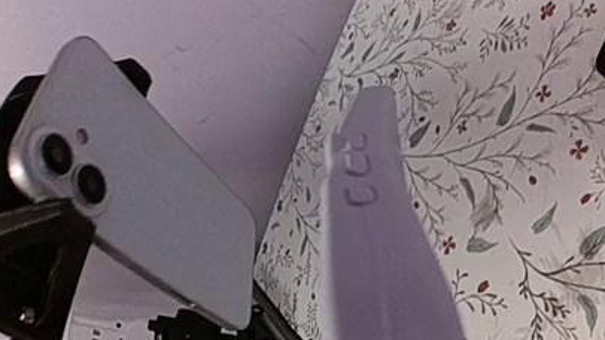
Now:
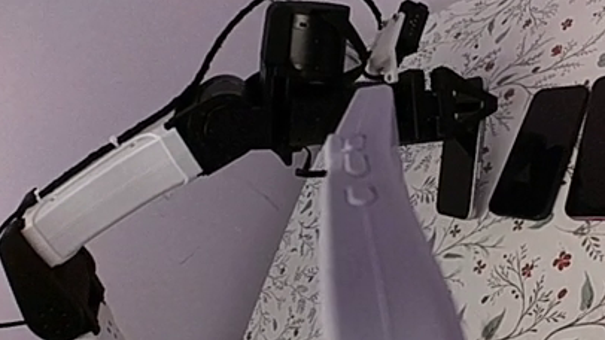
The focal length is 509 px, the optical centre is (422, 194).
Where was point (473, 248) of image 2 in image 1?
[569, 121]
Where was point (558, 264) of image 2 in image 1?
out of view
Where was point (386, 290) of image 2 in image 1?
moved
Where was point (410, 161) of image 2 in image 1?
out of view
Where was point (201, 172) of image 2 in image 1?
moved
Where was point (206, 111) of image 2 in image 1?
moved
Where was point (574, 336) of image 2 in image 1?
out of view
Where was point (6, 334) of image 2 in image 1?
hidden
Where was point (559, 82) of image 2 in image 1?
out of view
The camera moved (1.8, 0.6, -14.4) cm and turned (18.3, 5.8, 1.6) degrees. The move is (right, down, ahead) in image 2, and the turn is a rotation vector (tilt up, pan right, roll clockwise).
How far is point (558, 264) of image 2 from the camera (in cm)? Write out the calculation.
In image 1: out of view, so can't triangulate
Depth ≈ 41.3 cm
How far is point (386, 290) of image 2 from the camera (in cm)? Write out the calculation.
In image 1: it moved, so can't triangulate
Depth ≈ 6.5 cm
